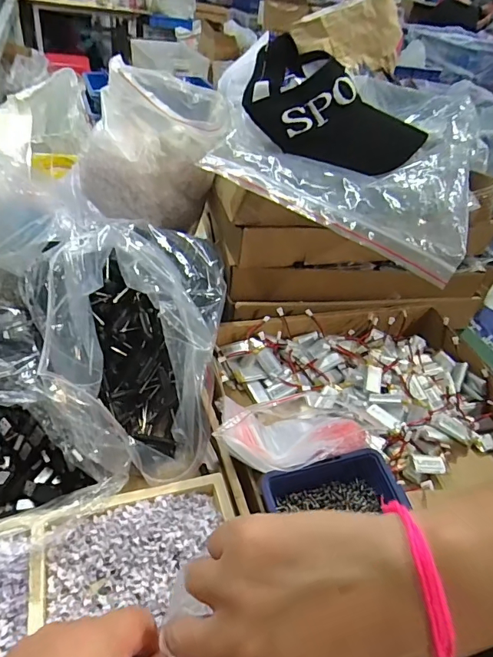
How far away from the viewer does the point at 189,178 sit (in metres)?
0.598

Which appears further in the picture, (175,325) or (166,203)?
(166,203)

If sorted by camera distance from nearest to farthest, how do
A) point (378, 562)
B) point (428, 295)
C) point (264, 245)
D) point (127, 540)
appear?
point (378, 562)
point (127, 540)
point (264, 245)
point (428, 295)

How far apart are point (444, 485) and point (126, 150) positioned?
55.3 cm

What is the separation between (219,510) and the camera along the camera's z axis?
407 mm

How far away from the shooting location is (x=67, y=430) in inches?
15.54

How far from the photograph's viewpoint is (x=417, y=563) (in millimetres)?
168

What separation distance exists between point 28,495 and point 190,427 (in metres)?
0.158

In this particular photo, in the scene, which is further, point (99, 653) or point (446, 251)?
point (446, 251)

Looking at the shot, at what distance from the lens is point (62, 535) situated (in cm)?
37.0

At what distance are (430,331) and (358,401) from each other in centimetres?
21.3

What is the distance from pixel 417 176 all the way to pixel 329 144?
125mm

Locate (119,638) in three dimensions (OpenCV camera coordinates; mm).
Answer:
(-57, 140, 200)

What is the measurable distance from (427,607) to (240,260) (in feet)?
1.473

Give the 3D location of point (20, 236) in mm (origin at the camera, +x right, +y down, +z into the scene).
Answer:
(-268, -109, 525)

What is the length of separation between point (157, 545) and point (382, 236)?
362 mm

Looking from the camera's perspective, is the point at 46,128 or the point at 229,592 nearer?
the point at 229,592

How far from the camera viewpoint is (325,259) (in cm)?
60.3

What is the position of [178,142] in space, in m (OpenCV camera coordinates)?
(-0.089, -0.244, 0.579)

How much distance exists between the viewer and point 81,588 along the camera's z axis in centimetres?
35.0

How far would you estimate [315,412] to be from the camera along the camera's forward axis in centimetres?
49.8

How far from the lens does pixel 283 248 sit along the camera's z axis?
55.9cm

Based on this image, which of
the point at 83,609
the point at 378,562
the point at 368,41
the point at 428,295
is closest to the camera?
the point at 378,562
